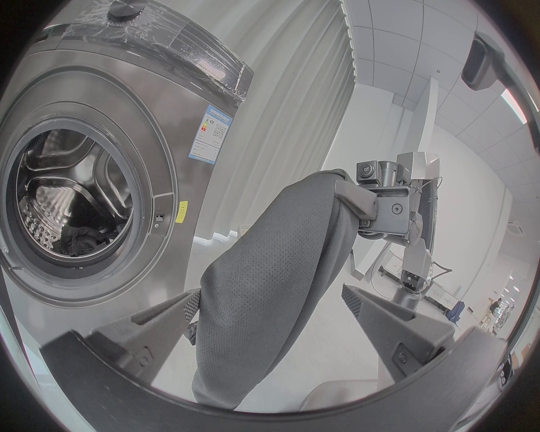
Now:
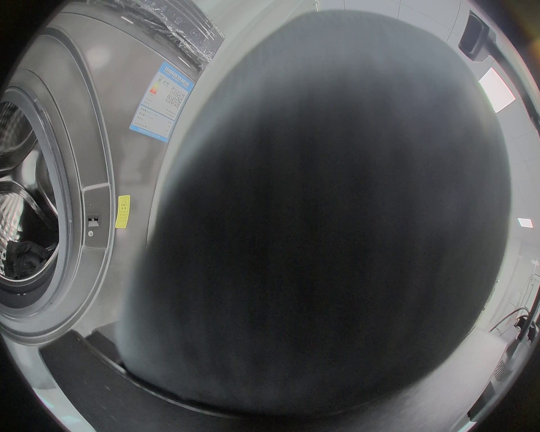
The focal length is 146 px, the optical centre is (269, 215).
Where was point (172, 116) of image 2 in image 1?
[218, 145]
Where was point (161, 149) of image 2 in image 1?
[210, 169]
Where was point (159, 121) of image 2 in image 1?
[209, 150]
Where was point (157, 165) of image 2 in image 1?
[207, 180]
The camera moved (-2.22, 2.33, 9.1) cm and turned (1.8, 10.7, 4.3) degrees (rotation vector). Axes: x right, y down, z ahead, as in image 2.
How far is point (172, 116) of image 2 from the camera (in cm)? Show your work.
Same point in image 1: (218, 145)
Lens distortion: too large to triangulate
Depth ≈ 17.4 cm
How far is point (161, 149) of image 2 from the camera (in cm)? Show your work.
Same point in image 1: (210, 169)
Lens distortion: too large to triangulate
Depth ≈ 18.6 cm
